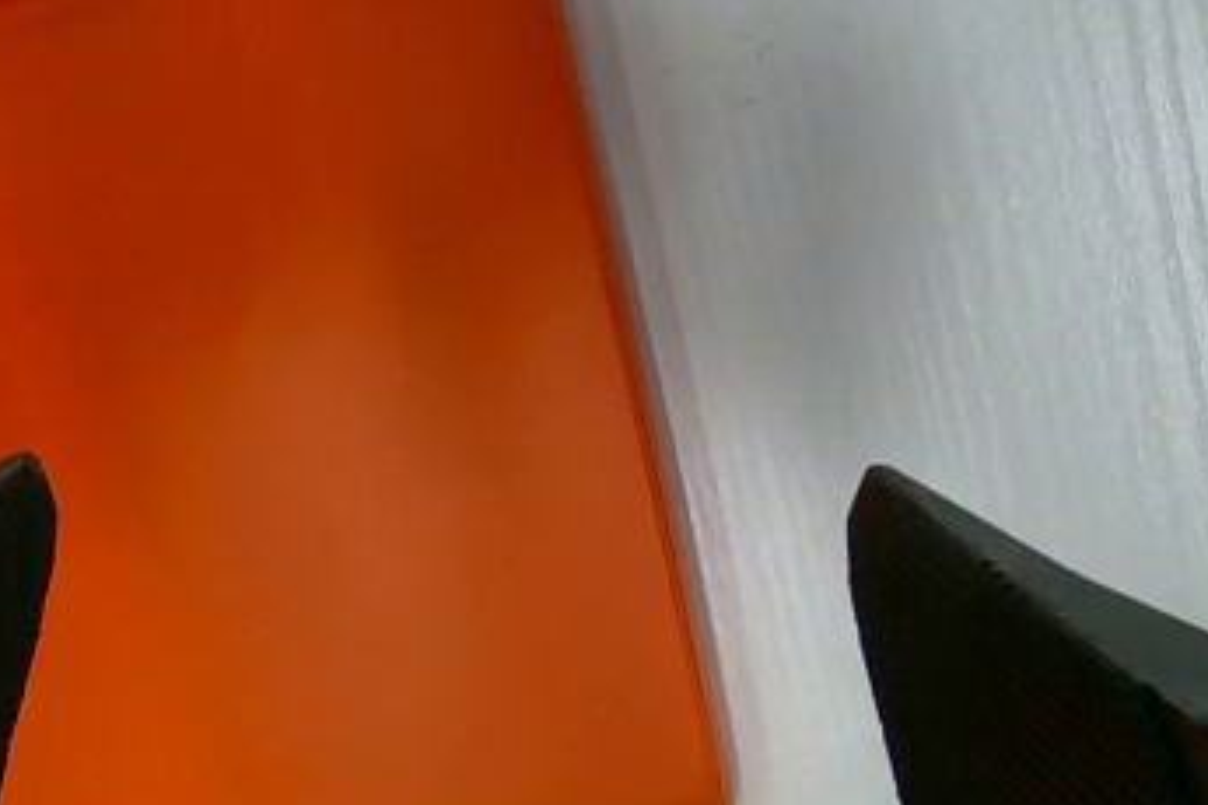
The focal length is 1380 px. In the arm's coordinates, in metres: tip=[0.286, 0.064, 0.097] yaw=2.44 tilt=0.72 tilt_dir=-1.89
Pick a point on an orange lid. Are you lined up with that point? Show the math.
Orange lid: at (211, 211)
Going straight down, the gripper lands at: (610, 337)
Error right in the image ≈ -0.072 m
Error up in the image ≈ 0.018 m
Image right, in the arm's axes = (cos(yaw), sin(yaw)) = (cos(2.44), sin(2.44)) = (-0.764, 0.645)
Image up, in the arm's axes = (-sin(yaw), cos(yaw)) = (-0.645, -0.764)
Move = error right × image right + error up × image up = -0.072 × (-0.764, 0.645) + 0.018 × (-0.645, -0.764) = (0.043, -0.060) m
Target = tip + move = (0.286, 0.064) + (0.043, -0.060) = (0.329, 0.004) m
Distance to move = √(0.043² + (-0.060)²) = 0.074 m
Lined up (within 0.02 m)? 0.074 ≥ 0.02, so no
